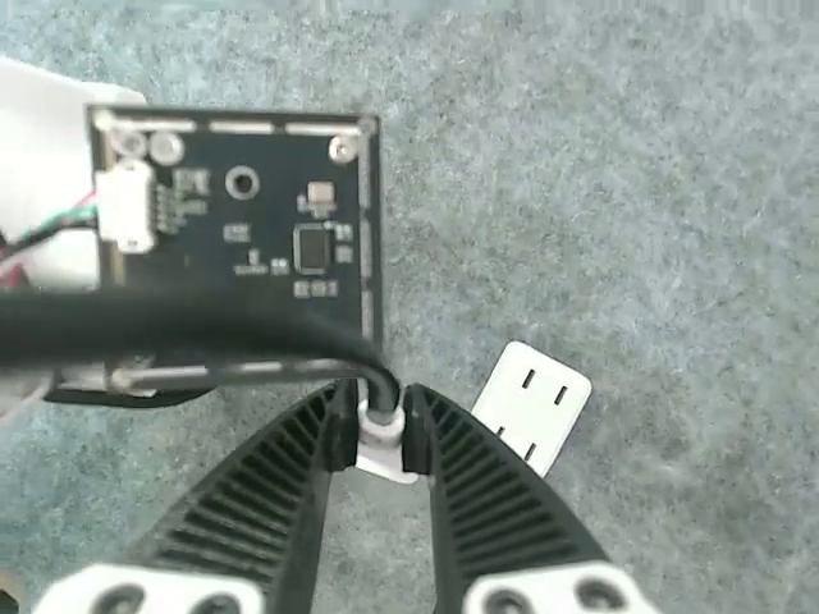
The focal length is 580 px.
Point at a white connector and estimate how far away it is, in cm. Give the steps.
Location: (530, 403)
Opposite edges: (486, 385), (571, 429)
Size in pixels = √((571 − 486)² + (429 − 385)²) = 96 px
Physical size ≈ 3.2 cm
Distance = focal length × physical size ÷ size in pixels = 580 × 3.2 ÷ 96 = 19.3 cm
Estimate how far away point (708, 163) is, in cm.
22.3
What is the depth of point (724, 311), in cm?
21.7
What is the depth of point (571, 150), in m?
0.224
